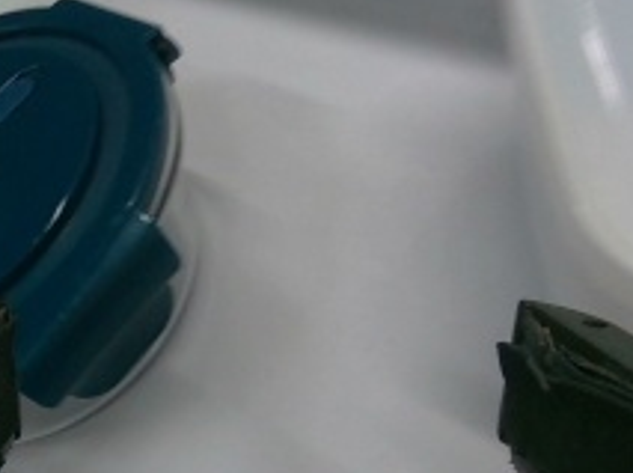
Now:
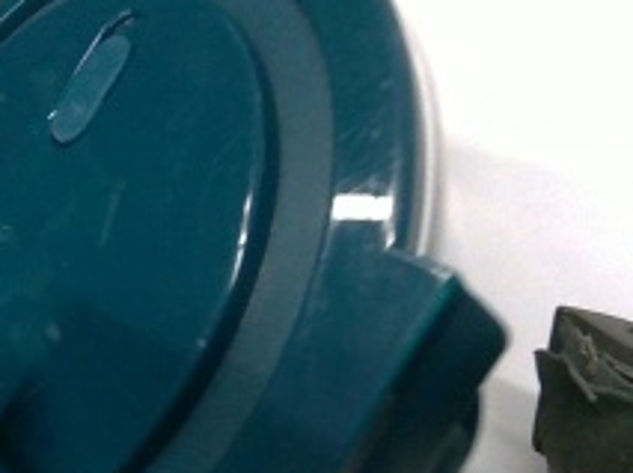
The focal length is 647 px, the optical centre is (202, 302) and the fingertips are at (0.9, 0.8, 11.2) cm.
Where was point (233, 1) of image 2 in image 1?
[98, 79]
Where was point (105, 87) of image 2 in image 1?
[13, 106]
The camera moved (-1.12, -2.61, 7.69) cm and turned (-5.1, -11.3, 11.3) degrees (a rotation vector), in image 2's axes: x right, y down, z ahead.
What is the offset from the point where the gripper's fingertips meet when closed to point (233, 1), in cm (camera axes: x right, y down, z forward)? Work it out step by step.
Match in image 1: (98, 79)
Lens distortion: small
Corrected for the turn = (98, 79) rotated by (5.1, 11.3, -11.3) degrees = (177, 30)
Parallax in x = 177 - 233 = -56 px
Pixels from centre = 177 - 202 = -25 px
Depth = (focal length · move right - pixels from centre · move ahead) / parallax = (647 · (-1.12) - (-25) · 7.69) / (-56) = (-724.64 - (-192.25)) / (-56) = -532.39 / (-56) = 9.5 cm
Right of the camera = (x - centre x) · depth / focal length = (233 - 202) · 9.5 / 647 = 0.5 cm
Down from the camera = (y - centre y) · depth / focal length = (1 - 302) · 9.5 / 647 = -4.4 cm
Offset = (right, down, depth) - fingertips = (0.5, -4.4, 9.5) - (0.9, 0.8, 11.2) = (-0.4, -5.2, -1.7) cm
Between the fingers? no
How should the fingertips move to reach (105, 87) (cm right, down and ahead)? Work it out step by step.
Match in image 1: (13, 106)
Lens distortion: small
Corrected for the turn = (13, 106) rotated by (5.1, 11.3, -11.3) degrees = (102, 80)
Parallax in y = 80 - 87 = -7 px, too small to triangulate
Depth by eye ≈ 10.6 cm
Right of the camera = (x - centre x) · depth / focal length = (105 - 202) · 10.6 / 647 = -1.6 cm
Down from the camera = (y - centre y) · depth / focal length = (87 - 302) · 10.6 / 647 = -3.5 cm
Offset = (right, down, depth) - fingertips = (-1.6, -3.5, 10.6) - (0.9, 0.8, 11.2) = (-2.5, -4.3, -0.6) cm
Between the fingers? no
